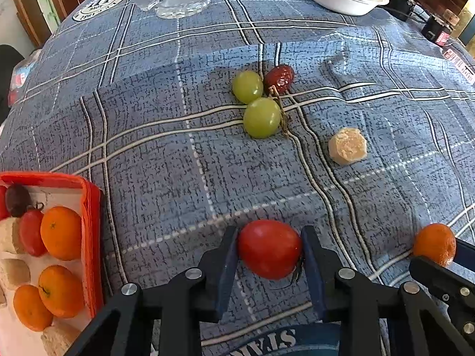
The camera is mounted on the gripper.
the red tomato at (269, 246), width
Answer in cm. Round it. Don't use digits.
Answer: three centimetres
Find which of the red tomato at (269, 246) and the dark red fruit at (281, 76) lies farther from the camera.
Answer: the dark red fruit
